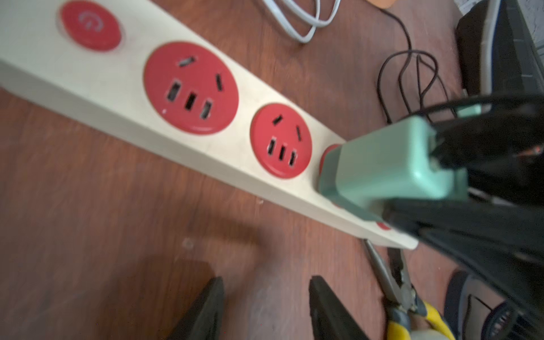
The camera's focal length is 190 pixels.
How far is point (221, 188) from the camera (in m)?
0.099
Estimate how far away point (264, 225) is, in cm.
10.9
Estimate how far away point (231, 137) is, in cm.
9.0
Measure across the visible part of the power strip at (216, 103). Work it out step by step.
Actual size: about 5.4 cm
Endpoints: (190, 167), (234, 61)
Apparent size = sqrt((234 - 190)^2 + (167 - 61)^2) = 115 px
